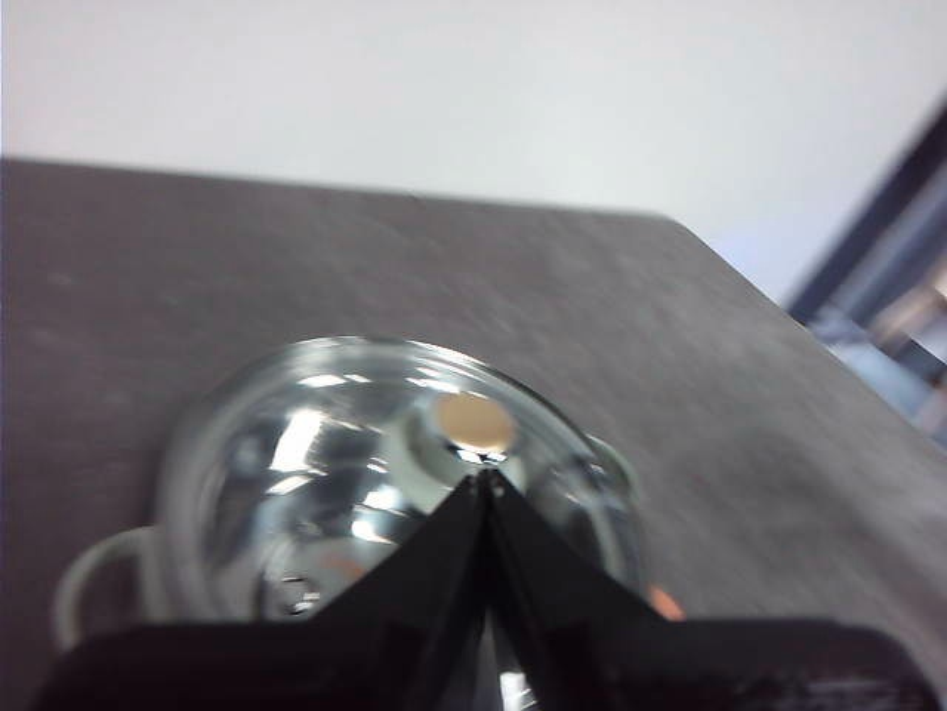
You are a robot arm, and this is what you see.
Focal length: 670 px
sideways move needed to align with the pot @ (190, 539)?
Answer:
That's 12.0 centimetres to the left.
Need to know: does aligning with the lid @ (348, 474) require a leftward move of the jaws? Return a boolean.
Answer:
true
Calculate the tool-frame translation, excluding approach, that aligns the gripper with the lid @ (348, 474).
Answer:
It's 7.6 centimetres to the left and 12.0 centimetres down in the gripper's frame.
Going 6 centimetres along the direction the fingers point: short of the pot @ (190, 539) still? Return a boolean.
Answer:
true
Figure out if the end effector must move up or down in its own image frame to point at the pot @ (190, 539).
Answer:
Down, toward the pot @ (190, 539).
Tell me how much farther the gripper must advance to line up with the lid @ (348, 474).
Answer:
Looks like 21.9 centimetres.
